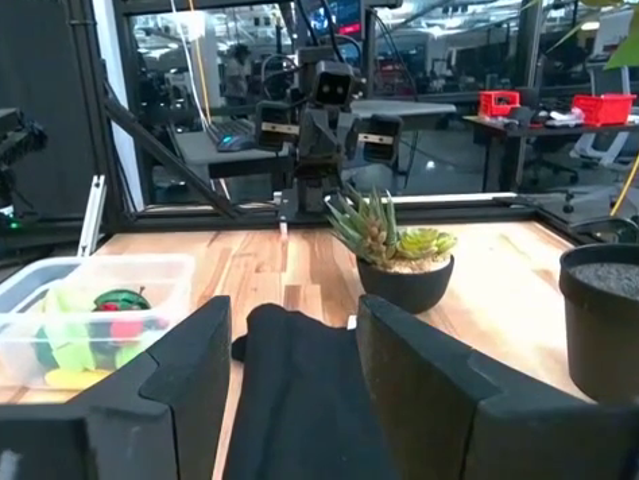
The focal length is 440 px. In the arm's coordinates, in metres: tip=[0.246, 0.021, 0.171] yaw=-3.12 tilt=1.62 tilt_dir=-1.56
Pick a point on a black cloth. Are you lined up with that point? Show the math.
Black cloth: at (309, 437)
Spot straight below the gripper: below the picture
Error right in the picture ≈ 0.017 m
Error up in the picture ≈ 0.146 m
Picture right, in the arm's axes = (cos(yaw), sin(yaw)) = (cos(-3.12), sin(-3.12)) = (-1.000, -0.022)
Picture up, in the arm's axes = (-sin(yaw), cos(yaw)) = (0.022, -1.000)
Move = error right × picture right + error up × picture up = 0.017 × (-1.000, -0.022) + 0.146 × (0.022, -1.000) = (-0.014, -0.146) m
Target = tip + move = (0.246, 0.021) + (-0.014, -0.146) = (0.232, -0.125) m
Length of the move = √((-0.014)² + (-0.146)²) = 0.147 m
Lined up (within 0.02 m)? 0.147 ≥ 0.02, so no
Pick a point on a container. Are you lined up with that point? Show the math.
Container: at (108, 336)
Spot straight below the gripper: below the picture
Error right in the picture ≈ -0.135 m
Error up in the picture ≈ 0.210 m
Picture right, in the arm's axes = (cos(yaw), sin(yaw)) = (cos(-3.12), sin(-3.12)) = (-1.000, -0.022)
Picture up, in the arm's axes = (-sin(yaw), cos(yaw)) = (0.022, -1.000)
Move = error right × picture right + error up × picture up = -0.135 × (-1.000, -0.022) + 0.210 × (0.022, -1.000) = (0.140, -0.207) m
Target = tip + move = (0.246, 0.021) + (0.140, -0.207) = (0.386, -0.186) m
Length of the move = √(0.140² + (-0.207)²) = 0.250 m
Lined up (within 0.02 m)? 0.250 ≥ 0.02, so no
